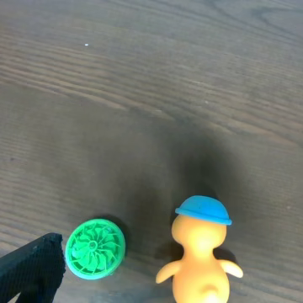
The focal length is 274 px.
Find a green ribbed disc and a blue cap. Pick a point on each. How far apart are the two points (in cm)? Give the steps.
Green ribbed disc: at (95, 247), depth ≈ 24.3 cm
Blue cap: at (204, 209), depth ≈ 24.9 cm
Gap across the image ≈ 10.3 cm
Depth gap = 24.9 − 24.3 = 0.6 cm
Total distance = √(gap across the image² + depth gap²) = √(10.3² + 0.6²) = 10.3 cm
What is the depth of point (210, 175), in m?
0.317
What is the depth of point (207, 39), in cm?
41.7
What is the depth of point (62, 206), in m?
0.280
